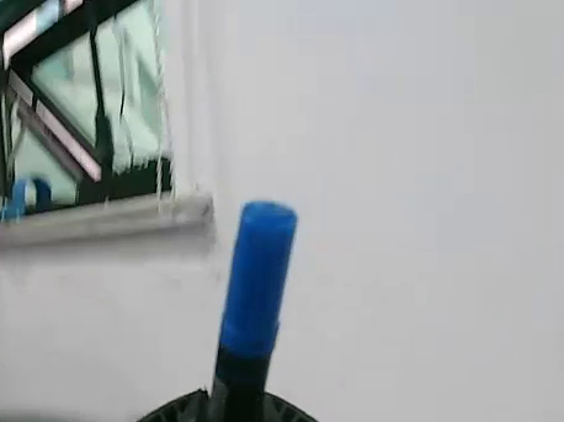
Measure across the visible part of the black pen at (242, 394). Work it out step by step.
Physical span ≈ 1.1 cm
Edges: (213, 389), (261, 398)
Apparent span = sqrt((261 - 213)^2 + (398 - 389)^2) = 49 px
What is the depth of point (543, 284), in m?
0.354
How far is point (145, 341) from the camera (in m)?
0.666
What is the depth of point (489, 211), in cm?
37.4
